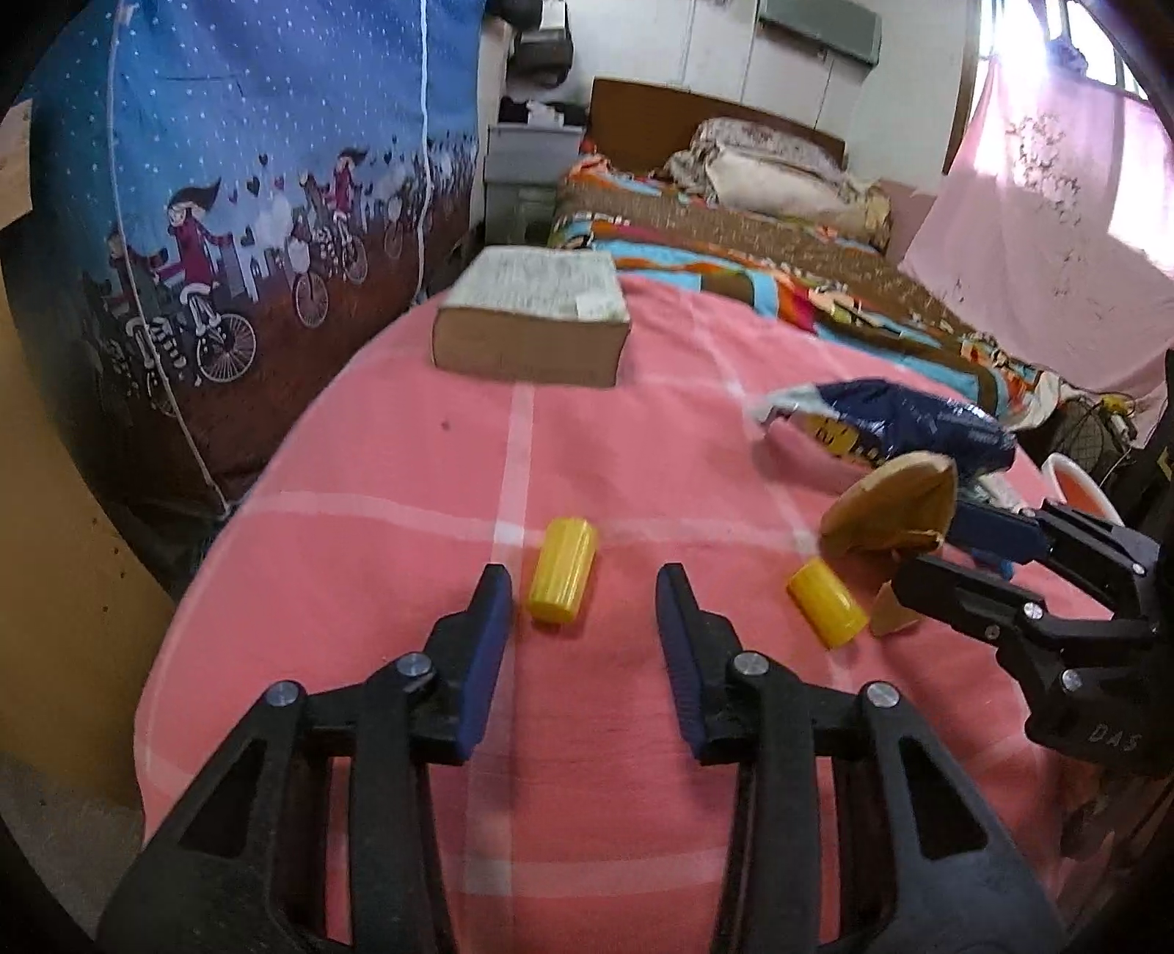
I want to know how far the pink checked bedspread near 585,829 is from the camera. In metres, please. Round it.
Roughly 0.08 metres from the viewpoint.

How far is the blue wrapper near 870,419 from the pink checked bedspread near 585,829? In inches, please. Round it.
About 7 inches, straight-line.

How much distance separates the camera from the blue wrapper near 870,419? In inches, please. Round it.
6 inches, roughly.

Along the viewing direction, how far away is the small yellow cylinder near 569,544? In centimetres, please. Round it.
Maybe 13 centimetres.

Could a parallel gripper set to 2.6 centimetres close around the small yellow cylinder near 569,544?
yes

